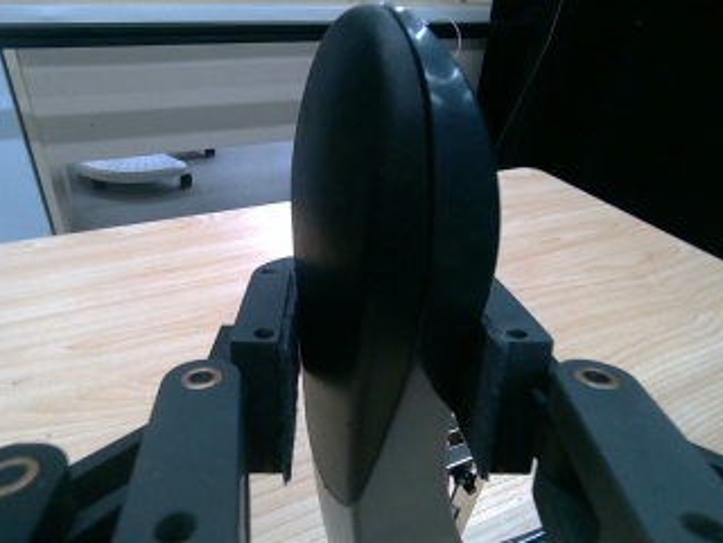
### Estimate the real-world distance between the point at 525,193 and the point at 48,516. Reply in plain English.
It comes to 68.6 centimeters.

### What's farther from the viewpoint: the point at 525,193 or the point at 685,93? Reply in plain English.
It's the point at 685,93.

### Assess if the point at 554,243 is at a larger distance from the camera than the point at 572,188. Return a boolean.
False

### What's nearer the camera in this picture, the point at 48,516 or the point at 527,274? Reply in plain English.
That's the point at 48,516.

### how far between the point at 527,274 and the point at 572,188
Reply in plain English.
Roughly 26.1 centimeters in a straight line.

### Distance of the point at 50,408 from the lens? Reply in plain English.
30.5 centimeters from the camera.

